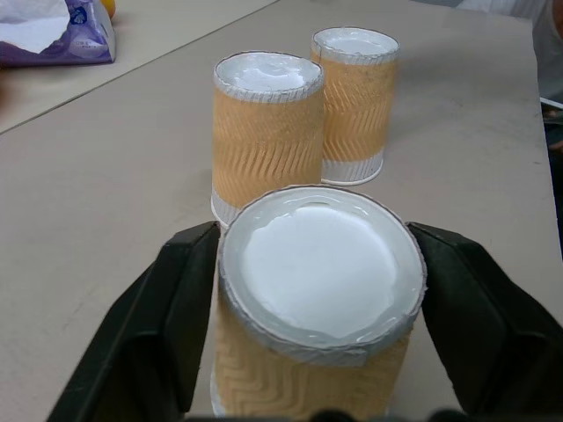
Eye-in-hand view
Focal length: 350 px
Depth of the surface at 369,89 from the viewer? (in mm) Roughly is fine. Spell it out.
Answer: two hundred four millimetres
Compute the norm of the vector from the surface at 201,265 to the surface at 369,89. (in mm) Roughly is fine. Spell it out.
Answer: one hundred sixty-two millimetres
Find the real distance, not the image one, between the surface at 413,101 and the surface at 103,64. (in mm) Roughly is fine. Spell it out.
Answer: three hundred thirty-three millimetres
